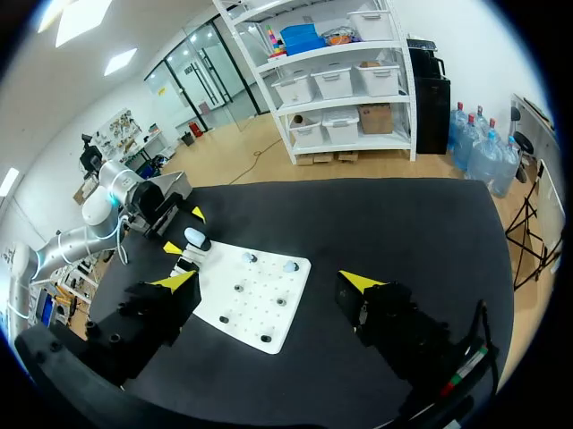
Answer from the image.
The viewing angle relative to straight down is 44 degrees.
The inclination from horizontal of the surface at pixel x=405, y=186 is 0 degrees.
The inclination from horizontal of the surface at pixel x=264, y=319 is 1 degree.
